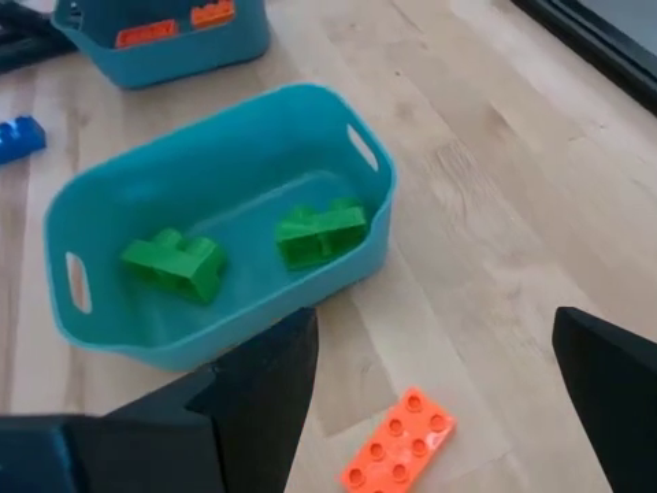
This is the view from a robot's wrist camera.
**Please report the up or down distance, in the wrist camera image, between the gripper's pointing line and the orange block at (398, 441).
(A) down: 12 centimeters (B) up: 12 centimeters**
(A)

**After going 20 centimeters forward, am I still short of the orange block at (398, 441)?
(A) Yes (B) No**
(B)

